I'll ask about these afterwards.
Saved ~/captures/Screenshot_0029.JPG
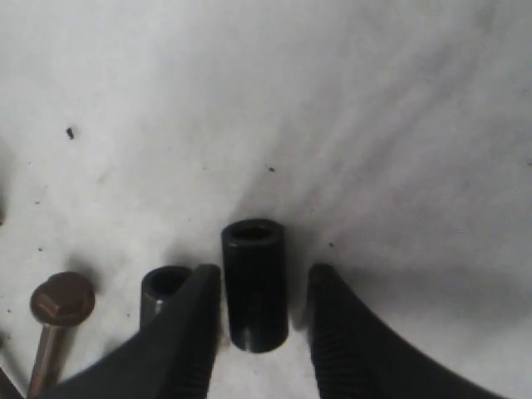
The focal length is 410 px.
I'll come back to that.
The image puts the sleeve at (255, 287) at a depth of 113 mm.
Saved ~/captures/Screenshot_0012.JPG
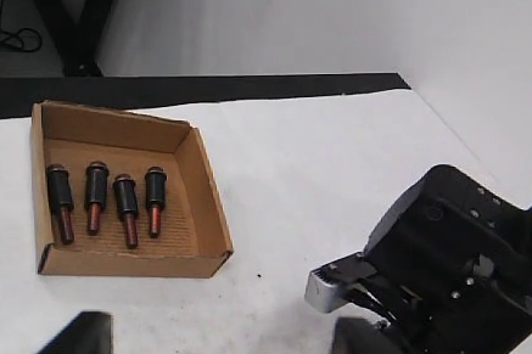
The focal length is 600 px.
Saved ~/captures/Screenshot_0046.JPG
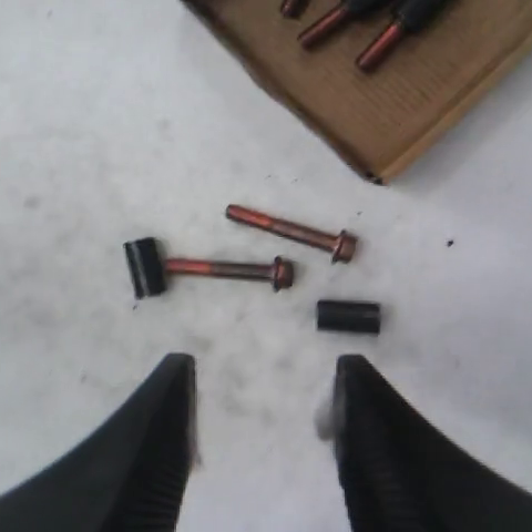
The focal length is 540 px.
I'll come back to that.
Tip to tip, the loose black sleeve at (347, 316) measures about 33 mm.
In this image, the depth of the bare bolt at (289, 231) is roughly 298 mm.
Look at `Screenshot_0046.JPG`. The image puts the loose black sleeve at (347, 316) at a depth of 291 mm.
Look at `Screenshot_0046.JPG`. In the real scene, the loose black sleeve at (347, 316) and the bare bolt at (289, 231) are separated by 55 mm, point to point.
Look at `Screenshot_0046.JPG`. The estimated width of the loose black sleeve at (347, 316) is 17 mm.
